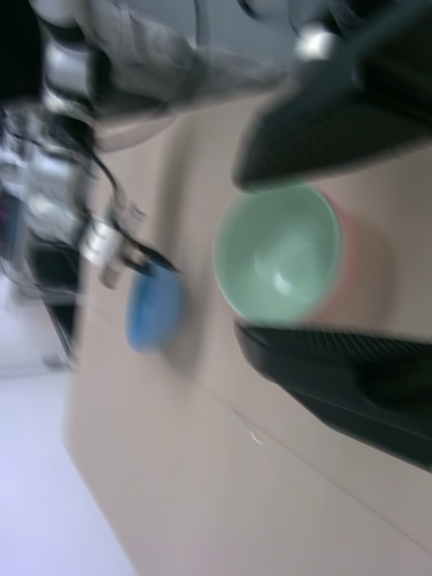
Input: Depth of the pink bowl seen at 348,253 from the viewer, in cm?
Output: 28.2 centimeters
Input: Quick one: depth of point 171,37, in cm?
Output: 88.4 centimeters
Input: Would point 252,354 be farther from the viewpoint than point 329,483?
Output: no
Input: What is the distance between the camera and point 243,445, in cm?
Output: 43.0 centimeters
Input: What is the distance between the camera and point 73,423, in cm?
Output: 87.2 centimeters
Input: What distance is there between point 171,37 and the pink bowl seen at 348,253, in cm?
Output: 88.1 centimeters
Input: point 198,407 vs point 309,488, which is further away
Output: point 198,407
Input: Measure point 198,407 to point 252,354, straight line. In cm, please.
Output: 43.6 centimeters
